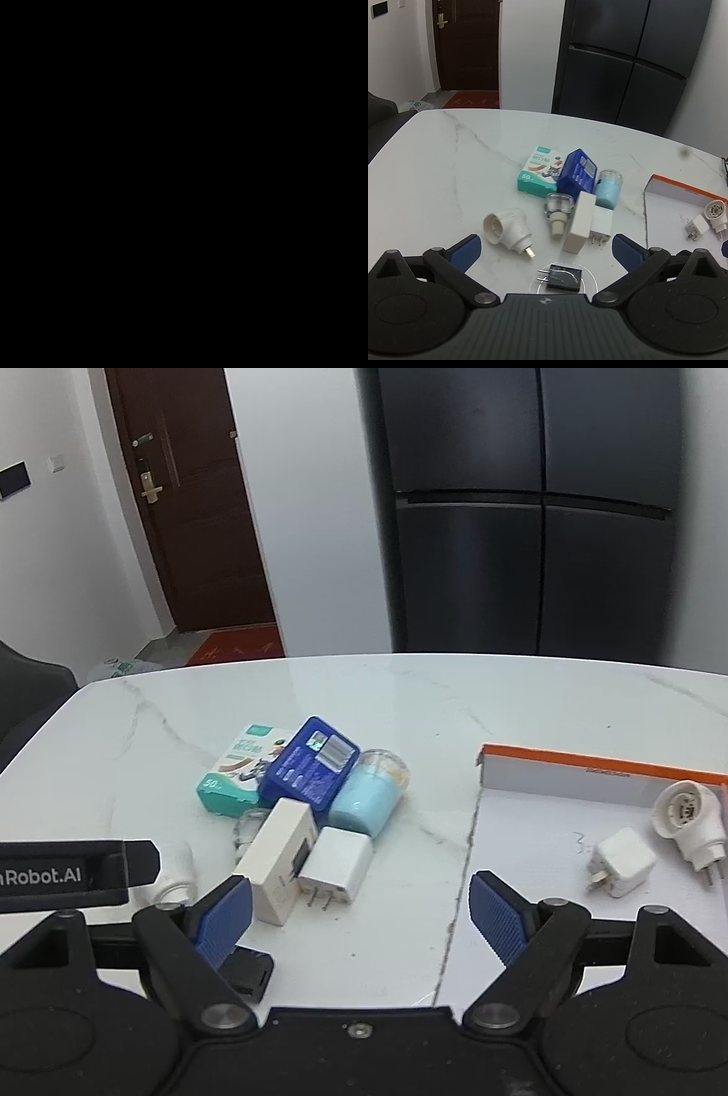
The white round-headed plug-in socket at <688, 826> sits 28.6 cm from the camera.
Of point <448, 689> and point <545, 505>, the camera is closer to point <448, 689>.
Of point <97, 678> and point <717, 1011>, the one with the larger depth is point <97, 678>.
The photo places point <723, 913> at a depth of 25.9 cm.
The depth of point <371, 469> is 109.0 cm.
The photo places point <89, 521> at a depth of 185.7 cm.
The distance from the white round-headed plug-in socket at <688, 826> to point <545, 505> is 107.5 cm.
